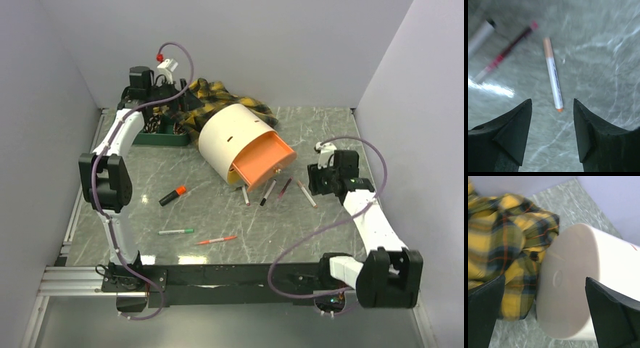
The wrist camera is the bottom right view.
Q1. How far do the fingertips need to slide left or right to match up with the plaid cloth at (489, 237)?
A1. Left by 127 mm.

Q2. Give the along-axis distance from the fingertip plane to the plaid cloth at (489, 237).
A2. 152 mm.

